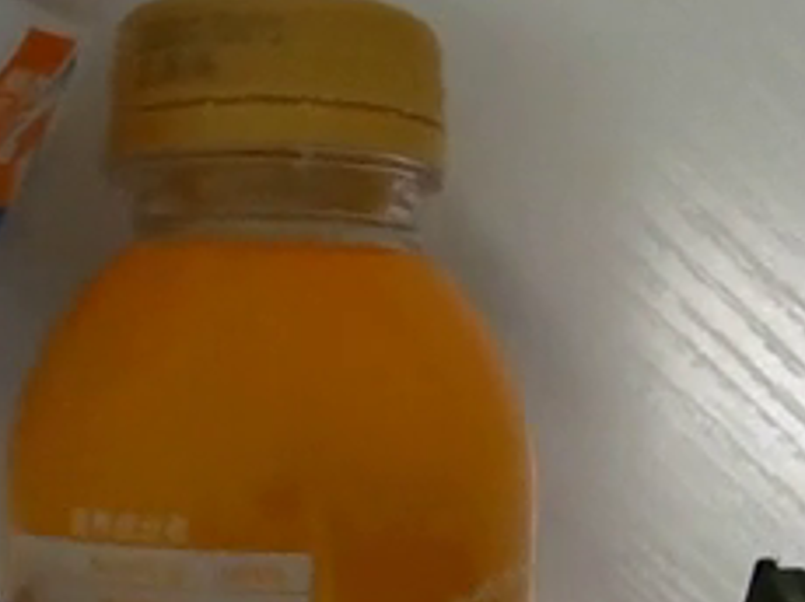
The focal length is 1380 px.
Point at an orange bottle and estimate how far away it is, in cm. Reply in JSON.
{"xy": [267, 467], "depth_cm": 13.4}
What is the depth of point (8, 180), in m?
0.162
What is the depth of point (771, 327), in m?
0.194
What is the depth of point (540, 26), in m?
0.185
